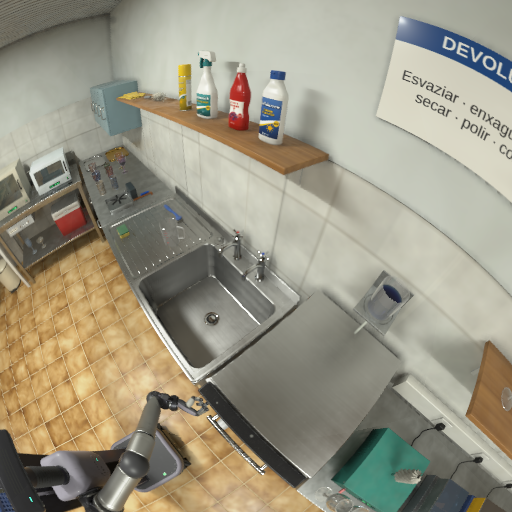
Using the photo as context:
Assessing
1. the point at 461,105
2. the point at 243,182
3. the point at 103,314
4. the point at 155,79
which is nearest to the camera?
the point at 461,105

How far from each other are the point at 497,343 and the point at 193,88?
1.577 m

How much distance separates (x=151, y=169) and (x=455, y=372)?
8.134ft

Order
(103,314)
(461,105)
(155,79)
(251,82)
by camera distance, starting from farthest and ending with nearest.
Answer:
1. (103,314)
2. (155,79)
3. (251,82)
4. (461,105)

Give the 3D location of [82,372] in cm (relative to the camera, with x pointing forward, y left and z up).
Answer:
(145.8, 148.7, -99.8)

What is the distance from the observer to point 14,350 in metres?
1.364

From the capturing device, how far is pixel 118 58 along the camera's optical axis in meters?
1.446

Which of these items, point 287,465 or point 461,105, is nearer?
point 461,105

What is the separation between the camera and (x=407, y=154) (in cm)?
45.2

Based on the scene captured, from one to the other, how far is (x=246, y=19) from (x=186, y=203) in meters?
1.234

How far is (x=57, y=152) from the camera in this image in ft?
5.410

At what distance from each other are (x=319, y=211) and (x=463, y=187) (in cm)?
46.8

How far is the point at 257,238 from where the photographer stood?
1134 millimetres

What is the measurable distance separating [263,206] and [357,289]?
0.506m

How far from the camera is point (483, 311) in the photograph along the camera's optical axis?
0.421 m

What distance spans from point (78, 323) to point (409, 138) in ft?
8.599

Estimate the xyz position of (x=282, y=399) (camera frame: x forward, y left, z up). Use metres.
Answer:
(0.632, -0.082, -0.444)

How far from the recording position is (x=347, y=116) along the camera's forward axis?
0.519 m

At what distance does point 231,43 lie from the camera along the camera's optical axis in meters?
0.625

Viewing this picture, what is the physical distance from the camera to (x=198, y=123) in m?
0.730

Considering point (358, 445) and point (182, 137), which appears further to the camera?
point (182, 137)

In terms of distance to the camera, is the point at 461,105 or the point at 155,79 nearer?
the point at 461,105

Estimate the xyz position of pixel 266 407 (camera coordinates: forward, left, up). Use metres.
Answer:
(0.613, -0.032, -0.460)
